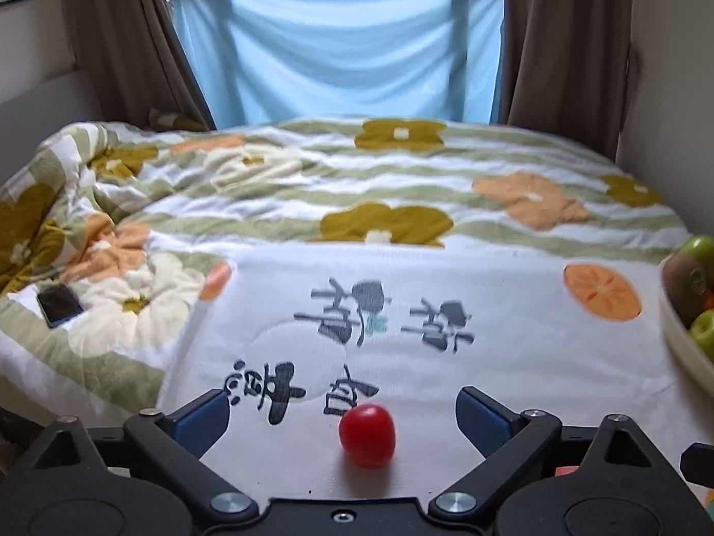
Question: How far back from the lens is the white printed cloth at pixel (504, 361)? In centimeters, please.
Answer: About 24.7 cm.

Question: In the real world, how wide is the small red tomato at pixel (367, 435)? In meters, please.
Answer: About 0.030 m.

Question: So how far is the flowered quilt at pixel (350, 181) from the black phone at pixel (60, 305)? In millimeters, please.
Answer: About 703 mm.

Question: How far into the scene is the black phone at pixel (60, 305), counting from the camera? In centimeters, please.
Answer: About 59.4 cm.

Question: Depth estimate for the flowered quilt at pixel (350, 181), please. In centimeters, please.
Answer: About 88.1 cm.

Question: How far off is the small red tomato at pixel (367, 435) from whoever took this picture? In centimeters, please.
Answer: About 19.1 cm.

